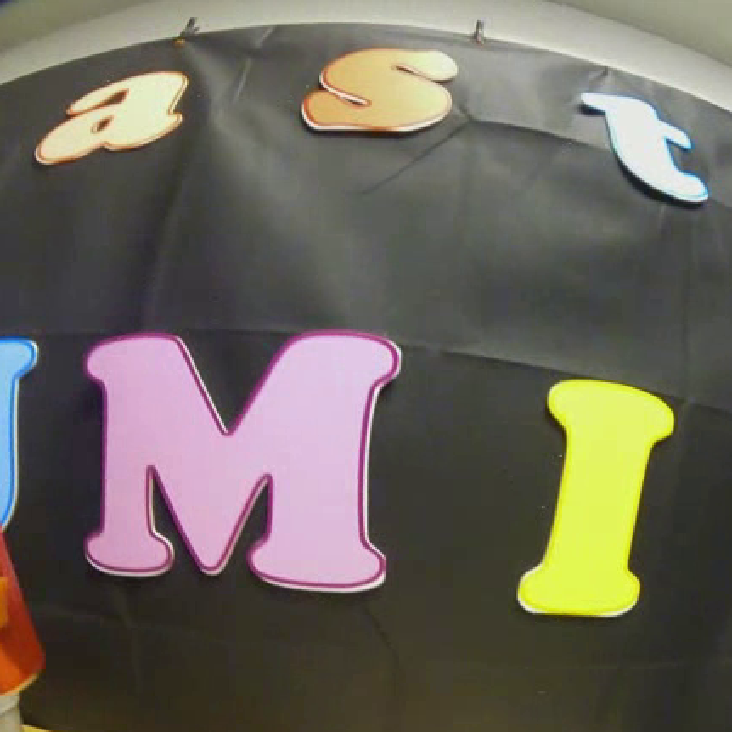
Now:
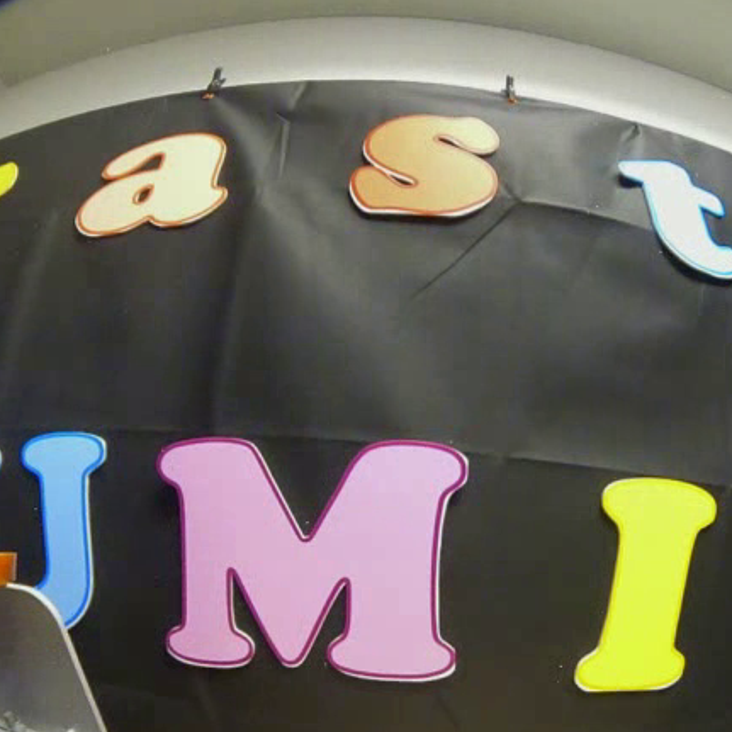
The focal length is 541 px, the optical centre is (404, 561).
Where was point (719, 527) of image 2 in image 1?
[677, 441]
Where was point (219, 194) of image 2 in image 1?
[174, 119]
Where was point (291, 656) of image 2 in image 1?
[210, 562]
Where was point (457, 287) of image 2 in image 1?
[402, 192]
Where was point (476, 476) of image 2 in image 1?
[409, 368]
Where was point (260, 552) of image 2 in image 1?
[181, 449]
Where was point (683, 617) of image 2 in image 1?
[638, 536]
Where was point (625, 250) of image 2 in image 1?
[582, 167]
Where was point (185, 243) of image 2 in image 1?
[136, 163]
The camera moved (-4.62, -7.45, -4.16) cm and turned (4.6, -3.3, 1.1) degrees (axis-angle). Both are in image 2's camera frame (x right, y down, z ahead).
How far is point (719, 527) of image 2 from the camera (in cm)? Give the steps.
In image 1: (677, 441)
Lens distortion: too large to triangulate
Depth ≈ 60.6 cm
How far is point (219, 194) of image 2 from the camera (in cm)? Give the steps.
In image 1: (174, 119)
Lens distortion: too large to triangulate
Depth ≈ 56.0 cm
